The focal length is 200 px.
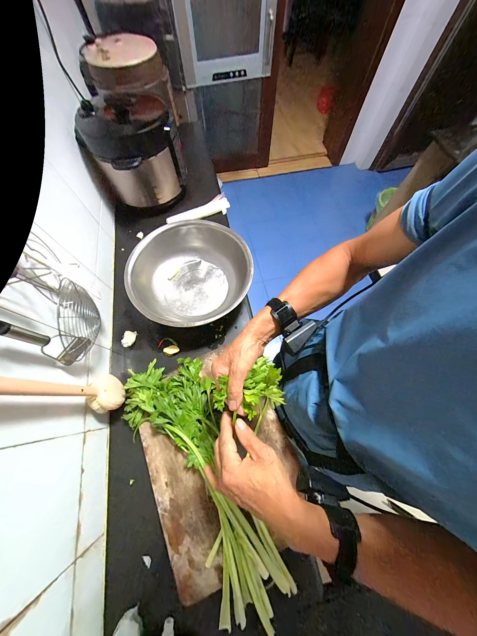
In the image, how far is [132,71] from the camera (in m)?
0.766

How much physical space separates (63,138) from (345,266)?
1.165 meters

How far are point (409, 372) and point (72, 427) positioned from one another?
1.859 feet

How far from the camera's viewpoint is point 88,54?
2.393 ft

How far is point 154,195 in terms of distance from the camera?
71.5 centimetres

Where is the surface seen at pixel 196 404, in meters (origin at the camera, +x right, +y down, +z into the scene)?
(-0.096, 0.197, 0.468)

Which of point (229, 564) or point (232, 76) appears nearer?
point (229, 564)

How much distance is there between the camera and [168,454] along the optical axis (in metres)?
0.452

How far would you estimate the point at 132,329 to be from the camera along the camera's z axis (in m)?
0.600

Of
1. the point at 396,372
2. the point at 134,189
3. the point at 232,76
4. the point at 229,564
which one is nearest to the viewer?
the point at 396,372

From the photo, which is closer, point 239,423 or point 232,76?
point 239,423

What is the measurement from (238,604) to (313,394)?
1.329ft

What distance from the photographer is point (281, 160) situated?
1.949m

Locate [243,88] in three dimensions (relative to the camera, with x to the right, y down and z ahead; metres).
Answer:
(0.028, -1.403, 1.245)

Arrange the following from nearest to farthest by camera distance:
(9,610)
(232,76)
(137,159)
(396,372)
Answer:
(396,372) < (9,610) < (137,159) < (232,76)

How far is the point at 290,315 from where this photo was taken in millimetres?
348

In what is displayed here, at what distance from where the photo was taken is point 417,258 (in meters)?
0.213

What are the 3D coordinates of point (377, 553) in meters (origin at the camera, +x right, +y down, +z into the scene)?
(0.160, 0.271, 0.235)

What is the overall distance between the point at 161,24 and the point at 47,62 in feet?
2.171

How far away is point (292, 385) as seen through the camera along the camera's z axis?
0.420m

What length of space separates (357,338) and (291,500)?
22.0 cm

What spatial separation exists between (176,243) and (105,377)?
427 millimetres
